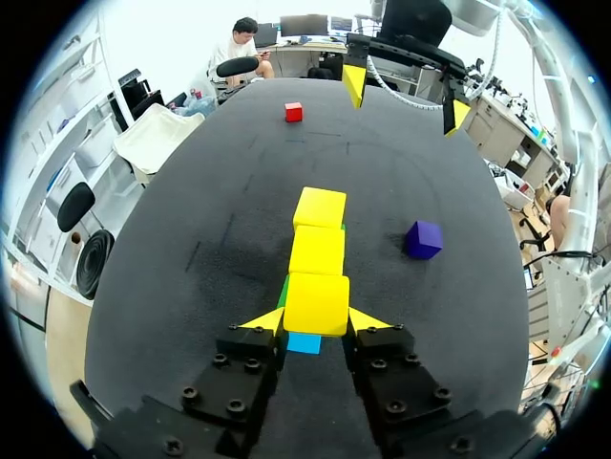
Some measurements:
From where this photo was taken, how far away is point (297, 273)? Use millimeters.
Its depth is about 102 millimeters.
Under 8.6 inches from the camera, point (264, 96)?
no
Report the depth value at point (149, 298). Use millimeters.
Estimated at 175 millimeters.
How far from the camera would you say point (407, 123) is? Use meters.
It's 0.373 meters away.
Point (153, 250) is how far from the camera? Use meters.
Depth: 0.208 meters.
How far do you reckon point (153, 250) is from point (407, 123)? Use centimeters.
Roughly 53.5 centimeters.
